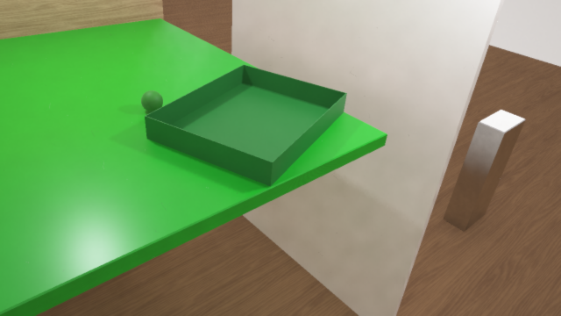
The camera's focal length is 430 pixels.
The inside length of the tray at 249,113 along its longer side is 12.7 inches.
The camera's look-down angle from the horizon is 33 deg.
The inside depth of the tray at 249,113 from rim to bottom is 1.8 inches.
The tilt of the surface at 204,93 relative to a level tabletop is 90 deg.
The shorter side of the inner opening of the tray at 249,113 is 10.1 inches.
